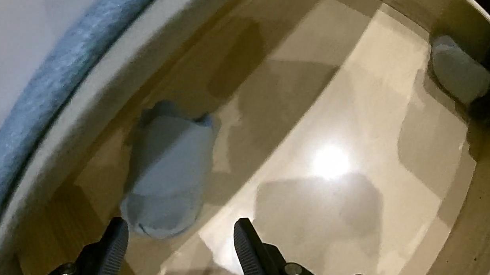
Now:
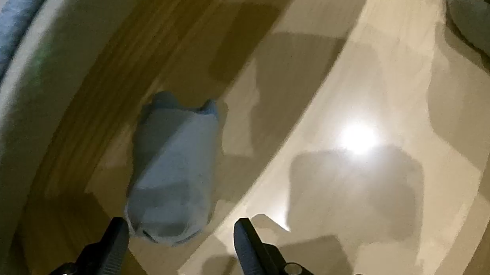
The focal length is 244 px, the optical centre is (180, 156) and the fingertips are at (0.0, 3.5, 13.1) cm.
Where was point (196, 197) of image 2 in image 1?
[189, 197]
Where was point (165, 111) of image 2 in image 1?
[168, 118]
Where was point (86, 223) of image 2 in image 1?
[77, 215]
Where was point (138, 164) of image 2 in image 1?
[139, 163]
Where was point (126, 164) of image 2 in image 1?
[116, 165]
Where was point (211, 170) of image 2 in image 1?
[204, 175]
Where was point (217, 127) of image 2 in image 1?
[212, 138]
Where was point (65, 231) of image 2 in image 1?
[54, 223]
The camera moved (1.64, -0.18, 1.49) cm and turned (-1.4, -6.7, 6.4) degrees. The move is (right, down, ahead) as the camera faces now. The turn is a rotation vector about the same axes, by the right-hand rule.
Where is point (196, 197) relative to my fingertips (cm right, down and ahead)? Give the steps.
Same point in image 1: (189, 197)
Lens distortion: small
With the camera's turn undone = (189, 197) rotated by (1.4, 6.7, -6.4) degrees = (222, 188)
Shift in x = 222 - 196 = 26 px
Pixels from centre = 222 - 180 = 42 px
Depth = (focal length · move right - pixels from centre · move ahead) / shift = (244 · 1.64 - 42 · 1.49) / 26 = (400.16 - 62.58) / 26 = 337.58 / 26 = 13.0 cm
Right of the camera = (x - centre x) · depth / focal length = (196 - 180) · 13.0 / 244 = 0.9 cm
Down from the camera = (y - centre y) · depth / focal length = (197 - 156) · 13.0 / 244 = 2.2 cm
Offset = (right, down, depth) - fingertips = (0.9, 2.2, 13.0) - (0.0, 3.5, 13.1) = (0.9, -1.3, -0.1) cm
Between the fingers? maybe
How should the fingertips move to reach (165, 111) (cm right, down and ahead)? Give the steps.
Same point in image 1: (168, 118)
Lens distortion: small
With the camera's turn undone = (168, 118) rotated by (1.4, 6.7, -6.4) degrees = (192, 112)
Shift in x = 192 - 165 = 27 px
Pixels from centre = 192 - 180 = 12 px
Depth = (focal length · move right - pixels from centre · move ahead) / shift = (244 · 1.64 - 12 · 1.49) / 27 = (400.16 - 17.88) / 27 = 382.28 / 27 = 14.2 cm
Right of the camera = (x - centre x) · depth / focal length = (165 - 180) · 14.2 / 244 = -0.9 cm
Down from the camera = (y - centre y) · depth / focal length = (111 - 156) · 14.2 / 244 = -2.6 cm
Offset = (right, down, depth) - fingertips = (-0.9, -2.6, 14.2) - (0.0, 3.5, 13.1) = (-0.9, -6.1, 1.1) cm
Between the fingers? no
